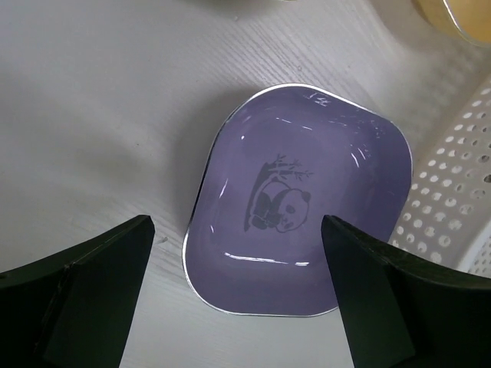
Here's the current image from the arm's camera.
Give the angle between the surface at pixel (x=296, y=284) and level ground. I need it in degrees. 58
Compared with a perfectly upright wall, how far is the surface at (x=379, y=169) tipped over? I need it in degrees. 42
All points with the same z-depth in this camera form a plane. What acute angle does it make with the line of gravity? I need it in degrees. 65
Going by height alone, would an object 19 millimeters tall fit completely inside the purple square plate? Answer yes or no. Yes.
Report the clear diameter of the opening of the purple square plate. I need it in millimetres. 146
